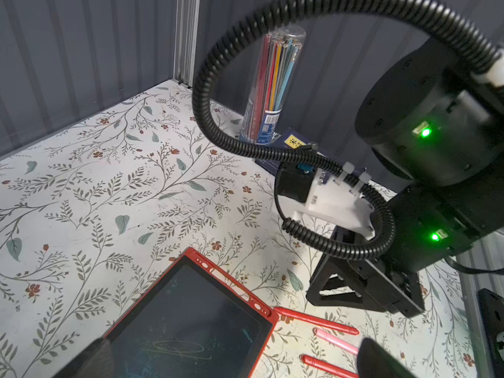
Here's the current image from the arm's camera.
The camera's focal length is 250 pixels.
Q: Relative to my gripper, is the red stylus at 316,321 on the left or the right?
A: Looks like right.
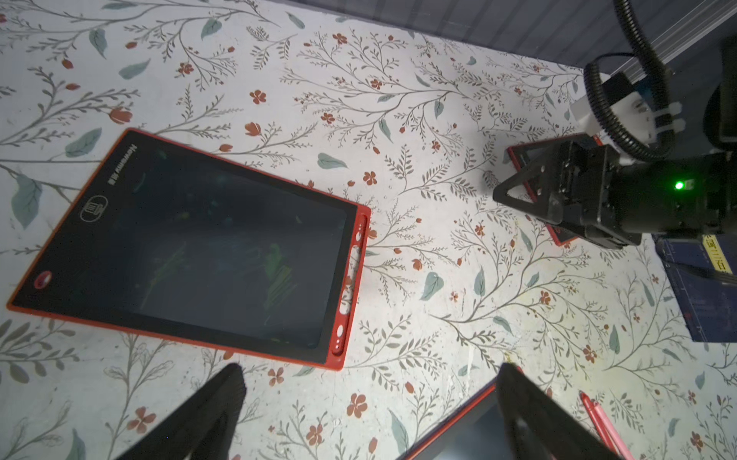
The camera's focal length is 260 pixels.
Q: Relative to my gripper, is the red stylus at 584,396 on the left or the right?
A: Looks like right.
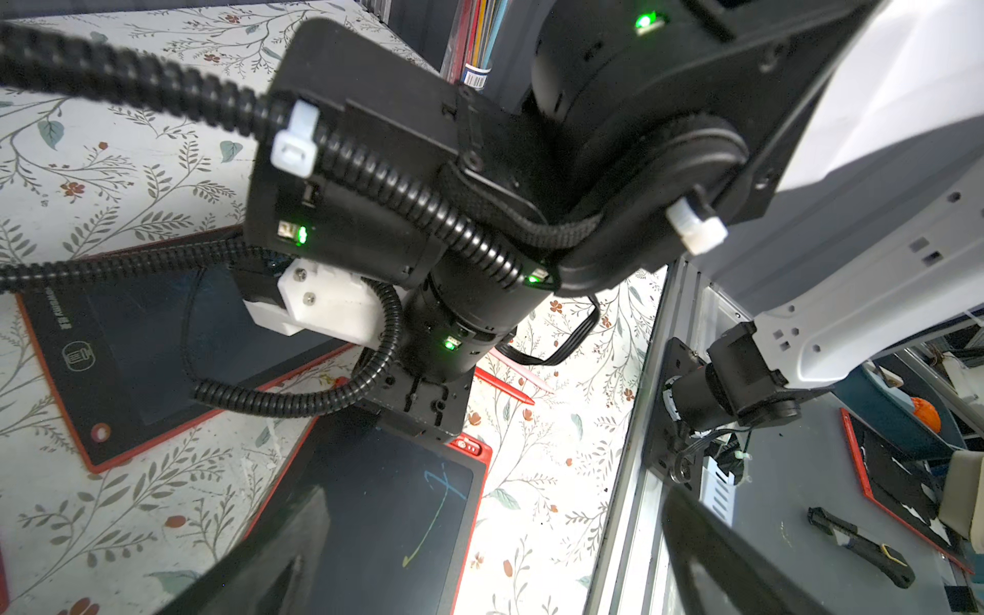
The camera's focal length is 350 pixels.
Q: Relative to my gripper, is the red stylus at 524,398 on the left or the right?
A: Looks like right.
